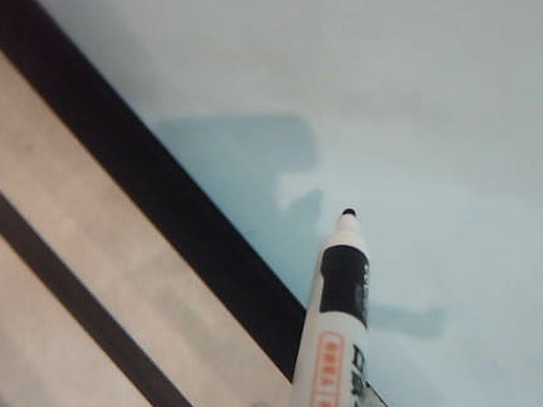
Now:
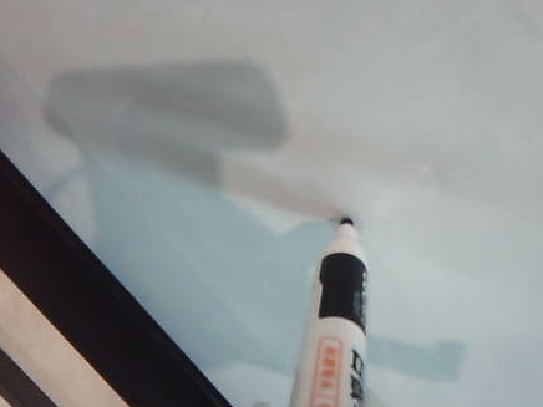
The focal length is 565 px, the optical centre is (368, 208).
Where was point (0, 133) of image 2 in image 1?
[136, 94]
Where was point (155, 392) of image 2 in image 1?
[262, 317]
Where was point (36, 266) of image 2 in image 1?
[165, 206]
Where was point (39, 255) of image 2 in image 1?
[167, 198]
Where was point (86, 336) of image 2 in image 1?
[205, 266]
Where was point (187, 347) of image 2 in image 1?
[288, 280]
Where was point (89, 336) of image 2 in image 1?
[207, 266]
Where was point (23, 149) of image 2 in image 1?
[155, 107]
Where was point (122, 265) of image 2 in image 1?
[235, 205]
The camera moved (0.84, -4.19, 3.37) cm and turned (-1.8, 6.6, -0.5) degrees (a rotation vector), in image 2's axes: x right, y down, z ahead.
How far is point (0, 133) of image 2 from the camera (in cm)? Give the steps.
In image 1: (136, 94)
Lens distortion: small
Without the rotation = (136, 94) rotated by (1.8, -6.6, 0.5) degrees = (55, 66)
Parallax in y = 66 - 133 = -67 px
Pixels from centre = 66 - 208 = -142 px
Depth = (focal length · move down - pixels from centre · move ahead) / parallax = (565 · (-4.19) - (-142) · 3.37) / (-67) = (-2367.35 - (-478.54)) / (-67) = -1888.81 / (-67) = 28.2 cm
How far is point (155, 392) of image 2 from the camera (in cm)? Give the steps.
In image 1: (262, 317)
Lens distortion: small
Without the rotation = (262, 317) rotated by (1.8, -6.6, 0.5) degrees = (193, 300)
Parallax in y = 300 - 392 = -92 px
Pixels from centre = 300 - 208 = 92 px
Depth = (focal length · move down - pixels from centre · move ahead) / parallax = (565 · (-4.19) - 92 · 3.37) / (-92) = (-2367.35 - 310.04) / (-92) = -2677.39 / (-92) = 29.1 cm
